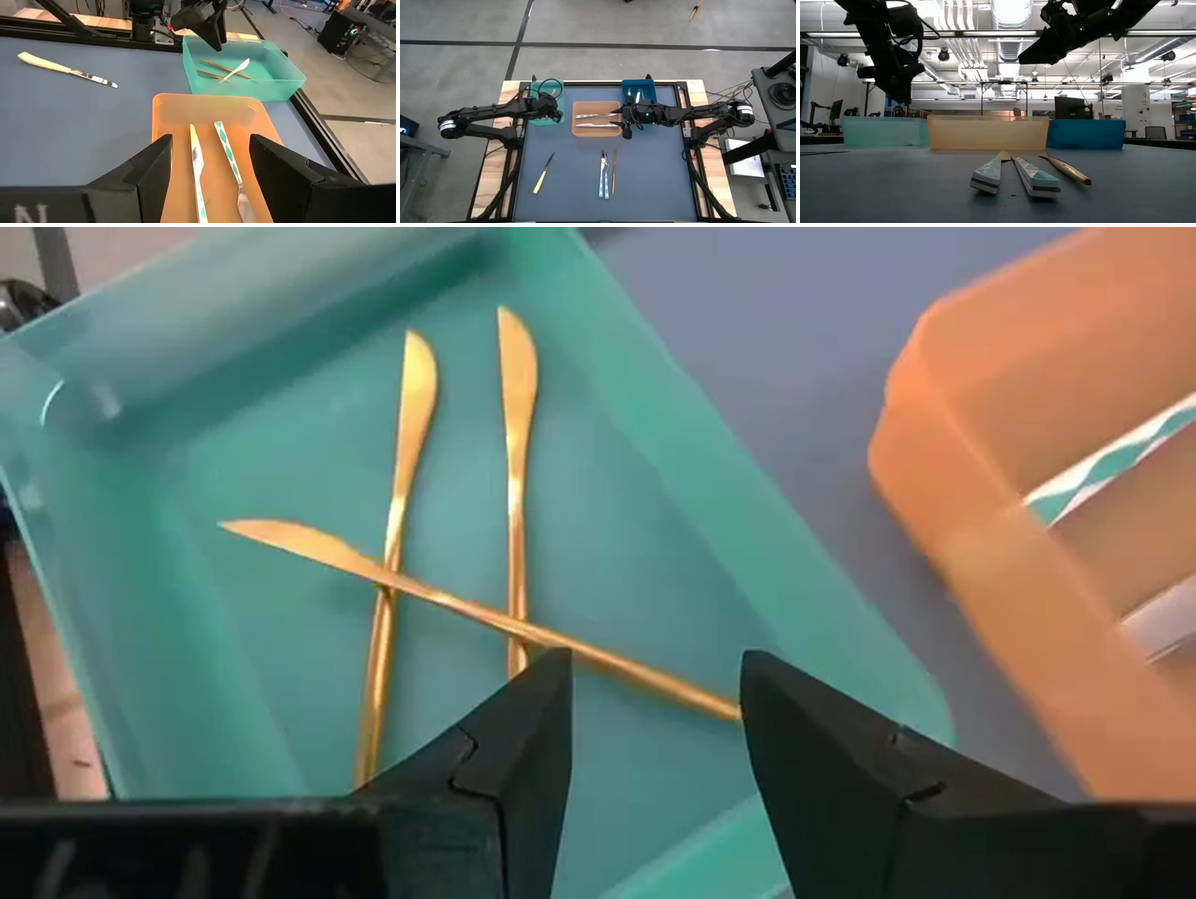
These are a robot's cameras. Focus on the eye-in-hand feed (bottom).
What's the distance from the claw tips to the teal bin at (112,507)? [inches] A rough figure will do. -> about 9 inches
